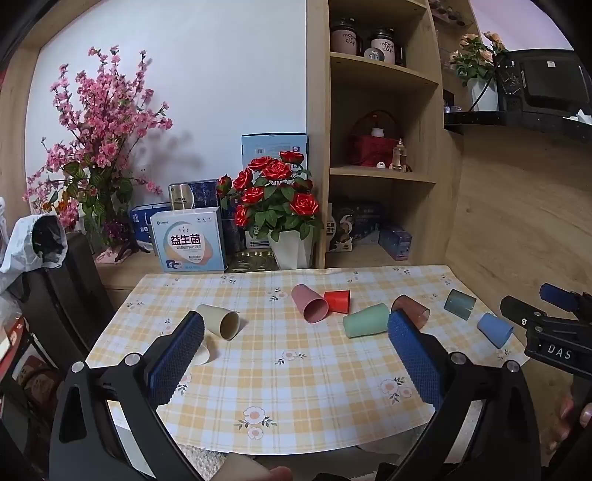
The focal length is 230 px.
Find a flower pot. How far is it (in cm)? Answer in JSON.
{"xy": [291, 251], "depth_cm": 74.9}
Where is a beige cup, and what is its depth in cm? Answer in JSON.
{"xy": [221, 321], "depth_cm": 46.5}
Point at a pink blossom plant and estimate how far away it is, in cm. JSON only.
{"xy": [124, 122], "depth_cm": 59.9}
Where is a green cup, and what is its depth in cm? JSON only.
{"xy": [370, 319], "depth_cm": 48.6}
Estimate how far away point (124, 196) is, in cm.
90.3
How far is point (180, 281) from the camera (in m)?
0.719
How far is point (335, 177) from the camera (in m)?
0.997
